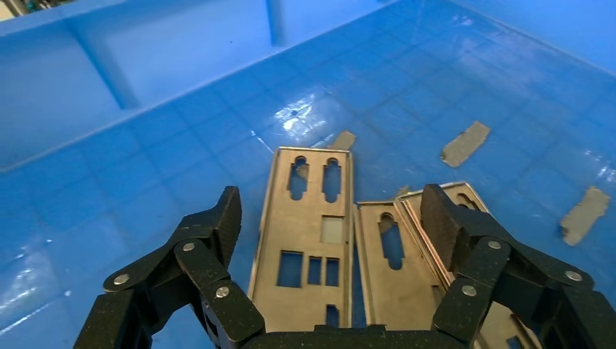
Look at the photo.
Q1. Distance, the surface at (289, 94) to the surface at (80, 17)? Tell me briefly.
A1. Looks like 0.128 metres.

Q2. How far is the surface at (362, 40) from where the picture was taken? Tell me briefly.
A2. Depth: 0.275 metres.

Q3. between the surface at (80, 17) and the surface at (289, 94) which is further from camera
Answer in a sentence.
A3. That's the surface at (289, 94).

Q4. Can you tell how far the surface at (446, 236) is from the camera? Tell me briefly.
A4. Depth: 0.129 metres.

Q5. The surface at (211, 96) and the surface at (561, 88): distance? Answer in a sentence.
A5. It's about 0.264 metres.

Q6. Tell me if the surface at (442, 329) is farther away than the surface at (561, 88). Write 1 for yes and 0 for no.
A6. 0

